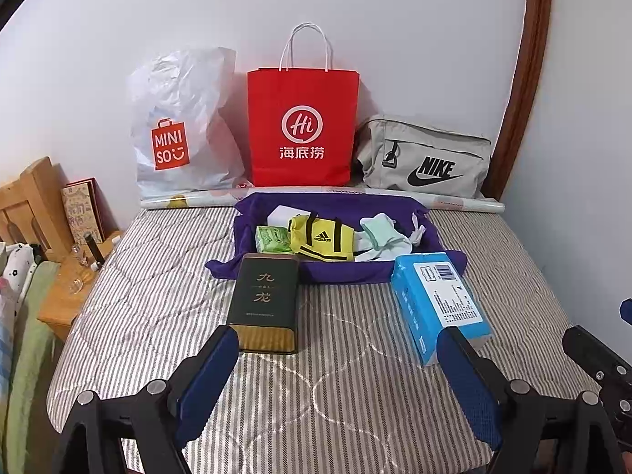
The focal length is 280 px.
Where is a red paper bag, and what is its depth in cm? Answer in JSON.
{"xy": [303, 129], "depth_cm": 54.5}
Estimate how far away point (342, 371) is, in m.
0.321
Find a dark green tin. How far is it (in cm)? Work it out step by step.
Position in the image: (265, 301)
Edges: (230, 302), (297, 304)
Span in pixels = √((297 − 230)² + (304 − 302)²) = 67 px
Real span ≈ 7.9 cm
Depth = focal length × real span ÷ span in pixels = 280 × 7.9 ÷ 67 = 33.0 cm
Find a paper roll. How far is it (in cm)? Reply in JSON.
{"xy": [461, 204], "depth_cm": 62.3}
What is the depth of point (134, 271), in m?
0.399
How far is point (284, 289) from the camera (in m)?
0.330
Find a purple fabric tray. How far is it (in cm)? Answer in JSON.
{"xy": [343, 274], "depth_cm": 41.4}
